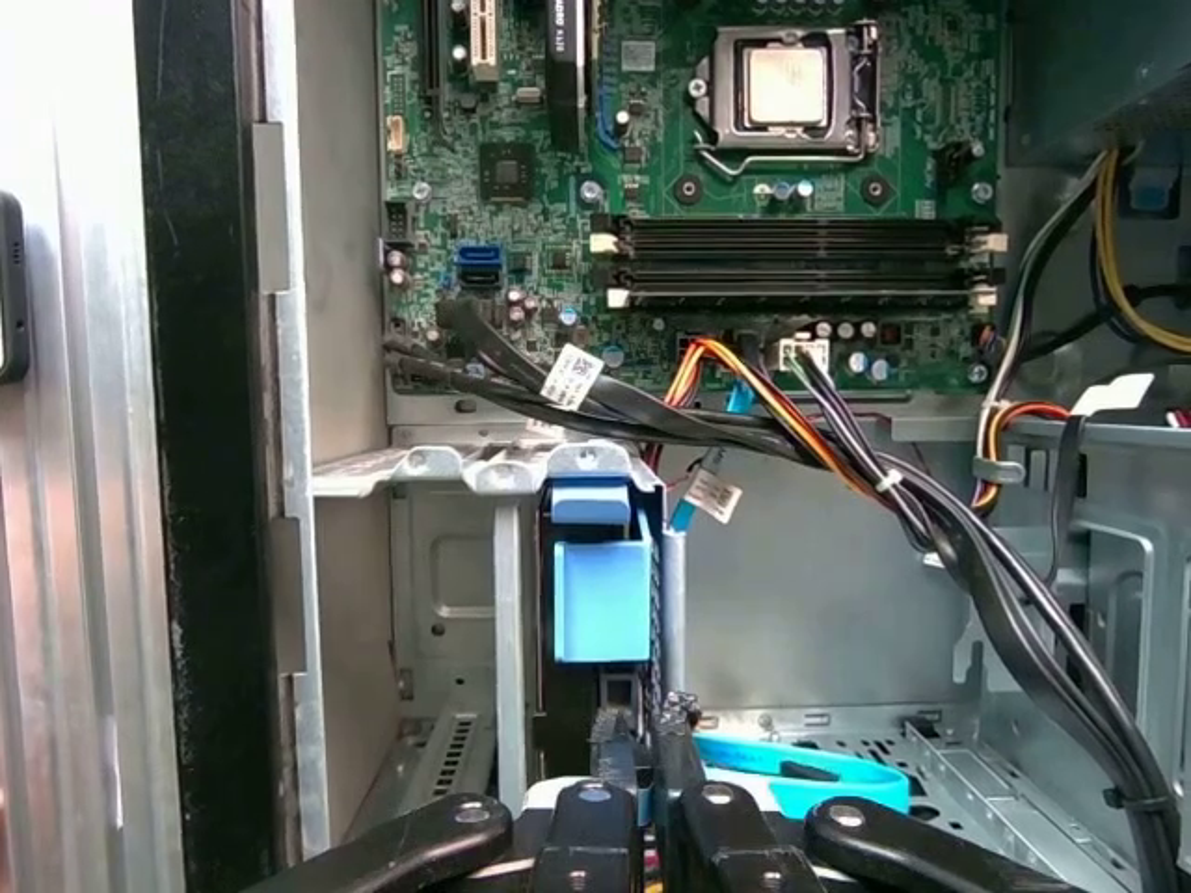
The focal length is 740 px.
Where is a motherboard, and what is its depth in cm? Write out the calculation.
Pixel: (642, 177)
Endpoints: (384, 197), (994, 197)
Size in the image = 994 - 384 = 610 px
Physical size ≈ 24.2 cm
Depth = focal length · physical size / size in the image = 740 · 24.2 / 610 = 29.4 cm
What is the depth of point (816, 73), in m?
0.28
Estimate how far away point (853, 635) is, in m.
0.33
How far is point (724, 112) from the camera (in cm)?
28.4
